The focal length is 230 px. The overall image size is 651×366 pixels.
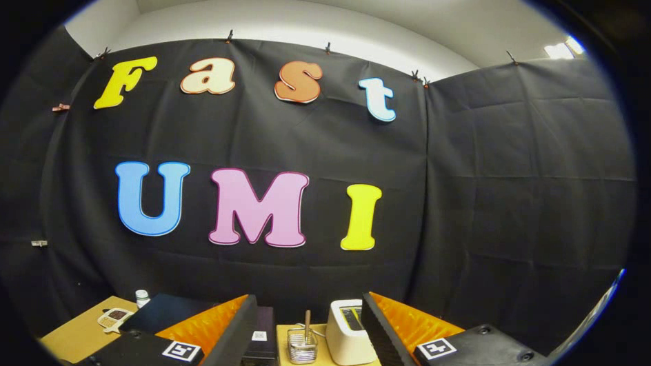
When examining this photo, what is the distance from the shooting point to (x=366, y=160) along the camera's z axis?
982 millimetres

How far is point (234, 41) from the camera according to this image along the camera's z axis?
817mm

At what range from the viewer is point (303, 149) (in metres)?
0.888

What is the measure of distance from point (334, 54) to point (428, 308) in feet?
5.208

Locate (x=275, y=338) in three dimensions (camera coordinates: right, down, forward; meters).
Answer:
(-0.097, 0.358, 0.345)

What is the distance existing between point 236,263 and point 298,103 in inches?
30.69

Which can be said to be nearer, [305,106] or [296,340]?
[296,340]

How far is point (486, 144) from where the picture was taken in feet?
2.791

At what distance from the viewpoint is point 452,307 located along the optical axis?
2.688 ft

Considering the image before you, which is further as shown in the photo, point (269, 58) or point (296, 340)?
point (269, 58)

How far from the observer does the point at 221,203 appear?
757 mm

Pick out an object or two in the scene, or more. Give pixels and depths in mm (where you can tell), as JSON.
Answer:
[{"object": "small white bottle", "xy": [141, 298], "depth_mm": 382}, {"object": "white toaster", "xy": [349, 334], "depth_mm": 413}, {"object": "dark flat box", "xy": [169, 311], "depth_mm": 351}, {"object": "toaster oven", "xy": [260, 358], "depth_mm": 254}, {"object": "black cloth wall", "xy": [486, 207], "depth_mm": 821}, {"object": "small wire basket", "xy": [302, 347]}]

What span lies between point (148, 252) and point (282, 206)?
1.906ft

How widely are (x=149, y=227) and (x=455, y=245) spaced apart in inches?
52.07

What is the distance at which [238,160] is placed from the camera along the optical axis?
0.796 m

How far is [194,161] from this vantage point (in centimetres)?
73.4

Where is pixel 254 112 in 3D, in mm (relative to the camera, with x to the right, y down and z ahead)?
(-275, -327, 833)

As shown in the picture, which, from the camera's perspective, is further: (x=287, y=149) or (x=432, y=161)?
(x=432, y=161)
